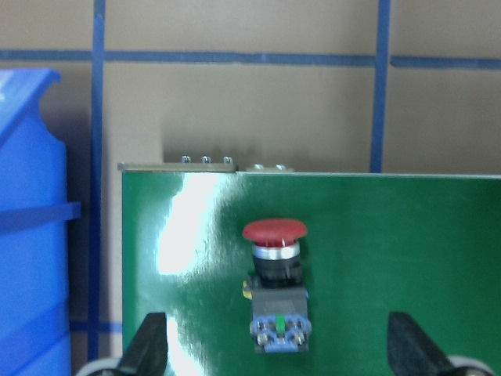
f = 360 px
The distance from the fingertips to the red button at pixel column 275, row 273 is 7.7 cm.
